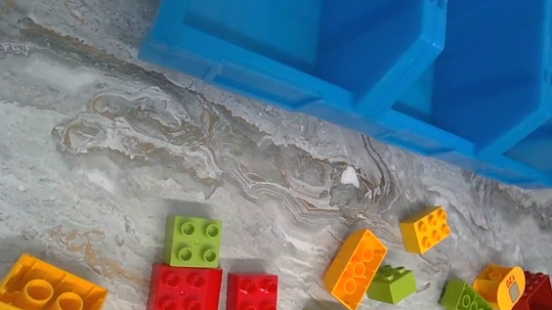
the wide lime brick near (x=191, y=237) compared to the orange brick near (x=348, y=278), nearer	The wide lime brick
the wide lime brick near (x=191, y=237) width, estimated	3.4cm
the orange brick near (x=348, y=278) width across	3.6cm
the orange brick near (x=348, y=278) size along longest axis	6.3cm
